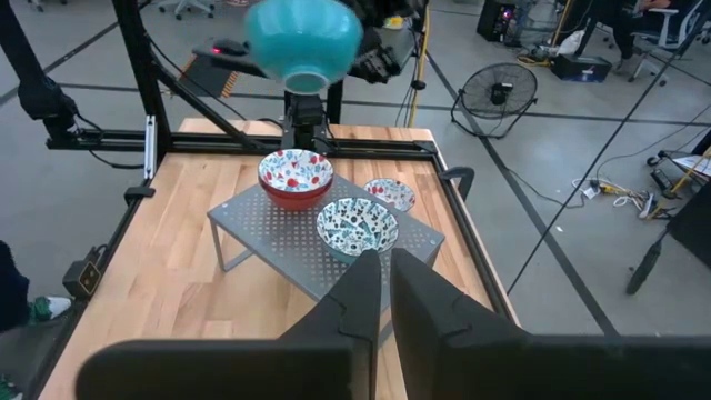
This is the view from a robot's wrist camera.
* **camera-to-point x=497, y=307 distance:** 0.67 m
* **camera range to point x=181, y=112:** 1.06 m
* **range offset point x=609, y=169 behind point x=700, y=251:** 0.66 m
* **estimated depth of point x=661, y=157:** 2.72 m
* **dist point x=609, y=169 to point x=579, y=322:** 1.58 m
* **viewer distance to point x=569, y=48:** 4.19 m
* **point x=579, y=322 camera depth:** 1.64 m
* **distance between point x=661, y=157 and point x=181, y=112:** 3.31 m
